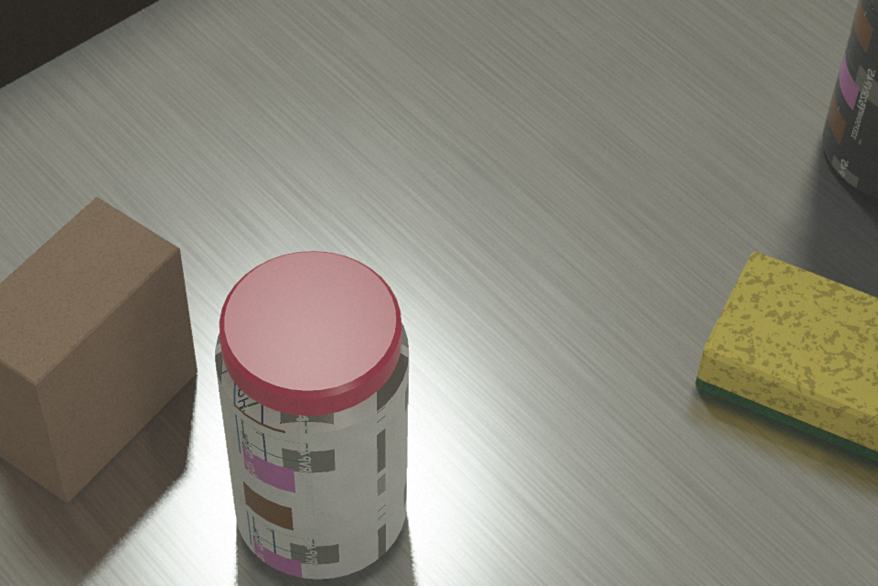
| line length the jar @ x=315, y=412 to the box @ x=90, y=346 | 11.5 cm. |
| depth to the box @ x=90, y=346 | 72.4 cm. |
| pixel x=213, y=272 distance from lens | 84.9 cm. |
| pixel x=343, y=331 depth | 66.5 cm. |
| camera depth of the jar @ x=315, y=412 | 65.7 cm. |
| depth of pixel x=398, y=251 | 85.8 cm. |
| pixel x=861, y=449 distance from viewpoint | 79.3 cm. |
